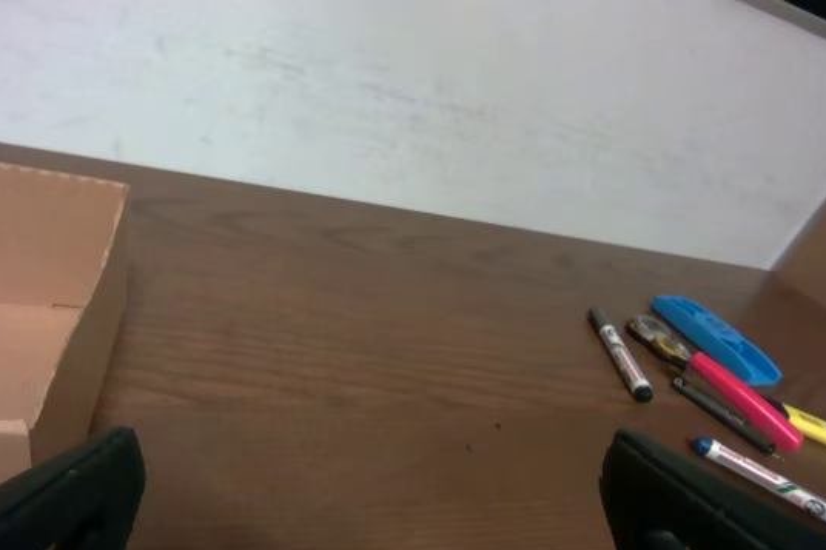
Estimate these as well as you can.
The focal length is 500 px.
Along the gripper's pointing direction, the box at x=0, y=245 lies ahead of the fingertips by 21.3 centimetres.
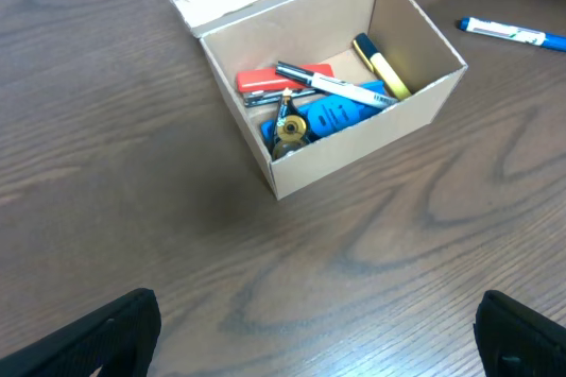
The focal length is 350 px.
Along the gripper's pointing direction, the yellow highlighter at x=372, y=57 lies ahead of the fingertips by 34.0 centimetres.
